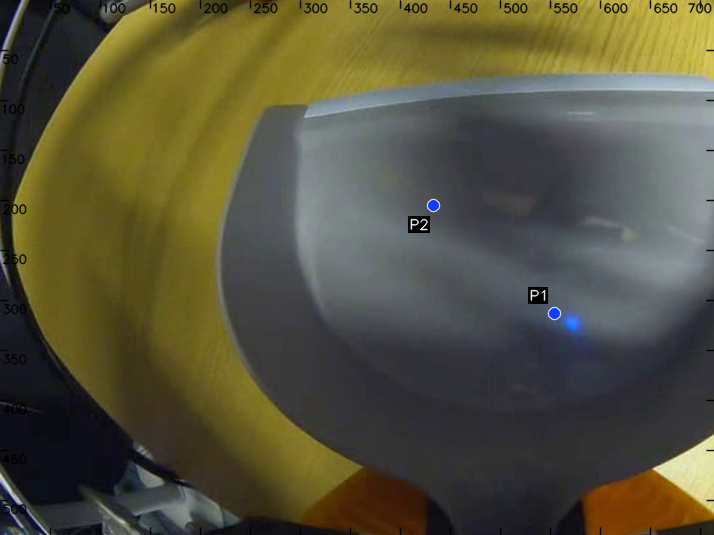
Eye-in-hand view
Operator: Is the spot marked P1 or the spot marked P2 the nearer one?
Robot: the spot marked P1
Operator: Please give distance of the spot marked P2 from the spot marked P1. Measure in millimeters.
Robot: 63 mm
